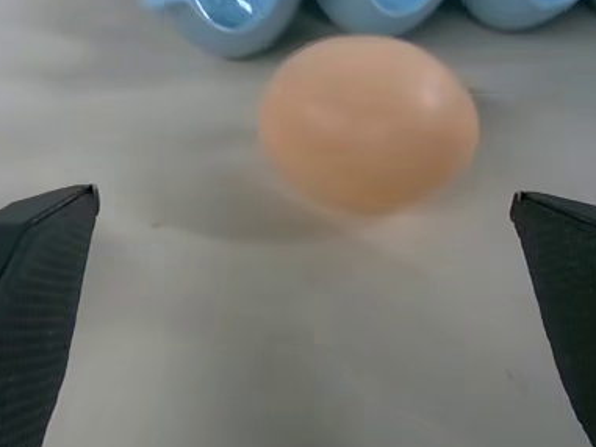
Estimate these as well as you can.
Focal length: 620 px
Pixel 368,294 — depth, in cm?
It's about 13.2 centimetres away.

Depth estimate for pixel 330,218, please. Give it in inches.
Depth: 5.7 inches.

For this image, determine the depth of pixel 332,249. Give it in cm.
Roughly 14.0 centimetres from the viewpoint.

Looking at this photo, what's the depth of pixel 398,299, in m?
Estimated at 0.130 metres.

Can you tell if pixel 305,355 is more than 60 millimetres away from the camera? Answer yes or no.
Yes.

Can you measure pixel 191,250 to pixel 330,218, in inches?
That's roughly 1.3 inches.

